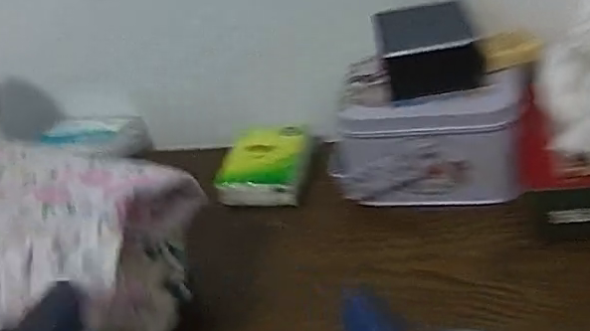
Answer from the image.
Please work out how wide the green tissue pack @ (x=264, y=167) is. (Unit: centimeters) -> 5.3 centimeters.
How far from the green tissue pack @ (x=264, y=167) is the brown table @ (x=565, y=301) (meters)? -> 0.189 meters.
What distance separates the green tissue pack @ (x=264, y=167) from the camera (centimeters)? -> 42.3 centimeters.
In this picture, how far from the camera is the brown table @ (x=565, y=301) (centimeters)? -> 29.3 centimeters.
